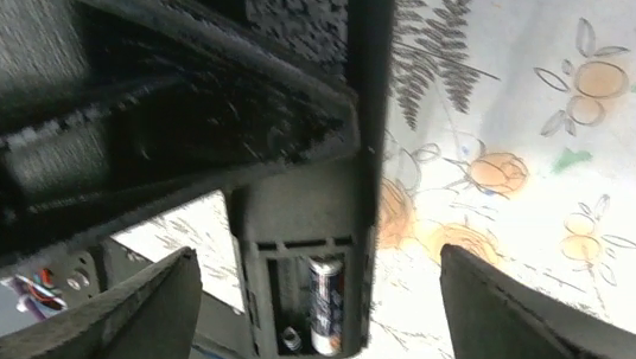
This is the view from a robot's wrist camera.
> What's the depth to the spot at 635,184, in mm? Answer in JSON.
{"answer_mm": 155}
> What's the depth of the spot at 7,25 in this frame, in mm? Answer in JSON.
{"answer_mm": 80}
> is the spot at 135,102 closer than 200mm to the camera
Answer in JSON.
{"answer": true}
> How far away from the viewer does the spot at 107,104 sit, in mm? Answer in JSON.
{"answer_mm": 88}
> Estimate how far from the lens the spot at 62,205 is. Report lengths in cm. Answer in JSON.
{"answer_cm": 10.0}
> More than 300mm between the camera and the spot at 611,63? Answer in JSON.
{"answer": false}
